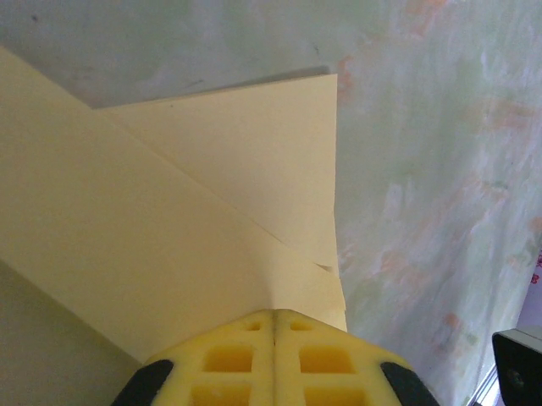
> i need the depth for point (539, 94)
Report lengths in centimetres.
24.5 centimeters.
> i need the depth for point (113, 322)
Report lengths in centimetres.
6.3 centimeters.
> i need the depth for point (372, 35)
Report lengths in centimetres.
9.3 centimeters.
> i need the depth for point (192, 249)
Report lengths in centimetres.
7.1 centimeters.
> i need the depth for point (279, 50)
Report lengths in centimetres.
7.3 centimeters.
